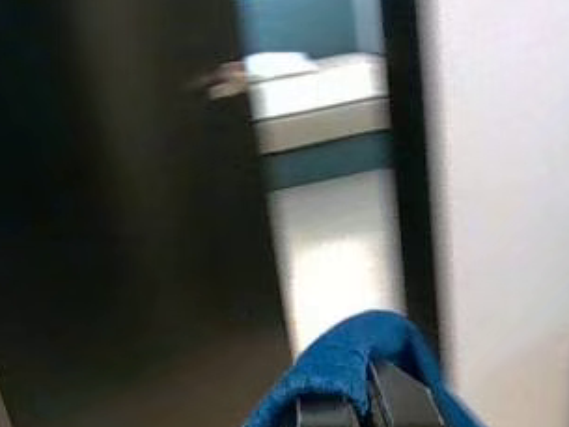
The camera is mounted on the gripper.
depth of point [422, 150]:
1.098 m
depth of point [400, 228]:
1.218 m
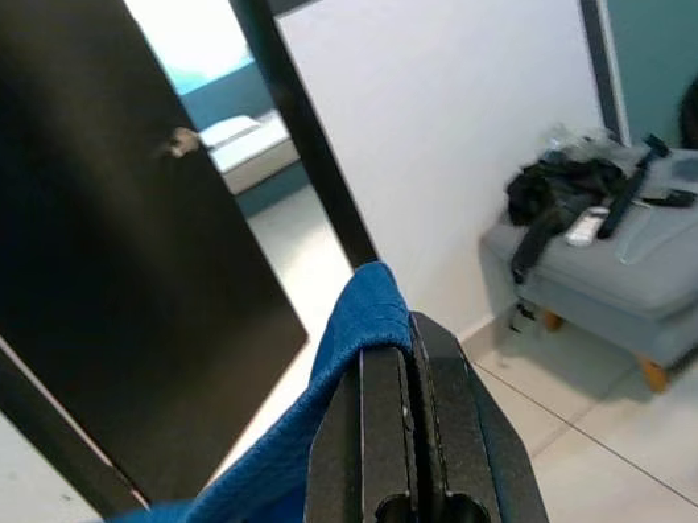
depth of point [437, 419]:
0.075 m
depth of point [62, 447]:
1.052 m
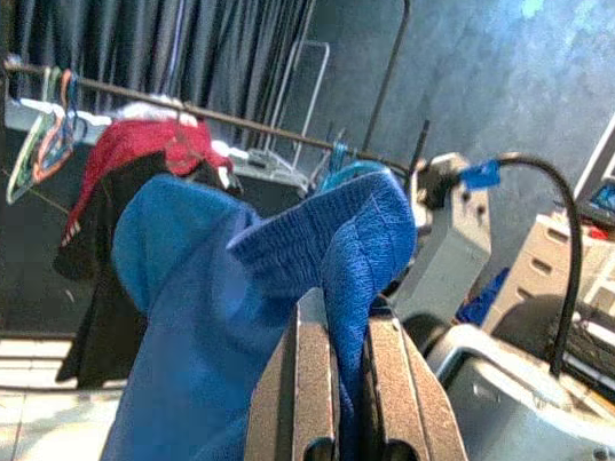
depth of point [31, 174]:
0.831 m
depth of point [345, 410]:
0.074 m
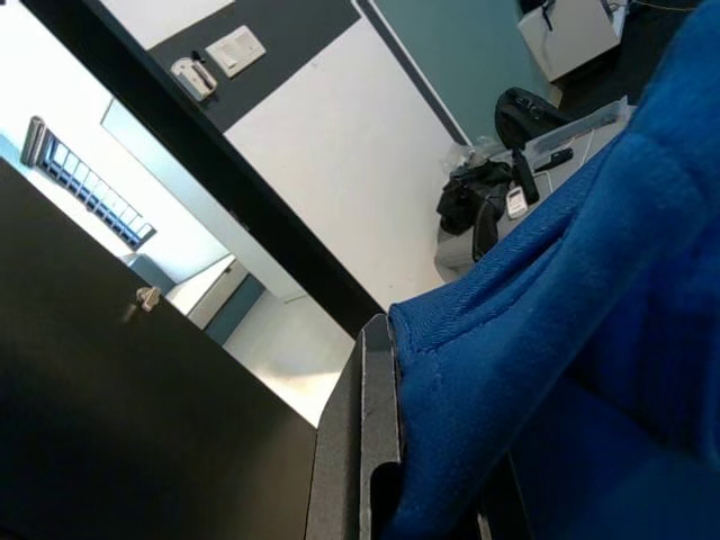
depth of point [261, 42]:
1.071 m
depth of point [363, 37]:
1.300 m
